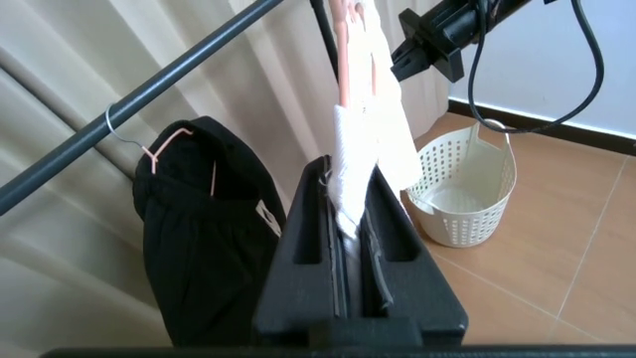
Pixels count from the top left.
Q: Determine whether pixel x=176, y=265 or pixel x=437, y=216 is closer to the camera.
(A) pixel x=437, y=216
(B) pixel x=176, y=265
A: B
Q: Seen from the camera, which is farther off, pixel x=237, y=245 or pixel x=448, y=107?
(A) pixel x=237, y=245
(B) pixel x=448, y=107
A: B
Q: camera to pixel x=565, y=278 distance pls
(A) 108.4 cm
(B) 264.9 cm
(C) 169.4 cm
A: A
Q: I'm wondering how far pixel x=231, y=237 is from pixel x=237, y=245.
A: 2.0 cm
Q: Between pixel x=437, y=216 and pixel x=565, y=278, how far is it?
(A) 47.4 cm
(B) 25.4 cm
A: A
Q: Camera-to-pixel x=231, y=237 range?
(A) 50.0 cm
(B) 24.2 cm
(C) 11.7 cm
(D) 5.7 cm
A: A
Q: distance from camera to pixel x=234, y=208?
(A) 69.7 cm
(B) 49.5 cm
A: B
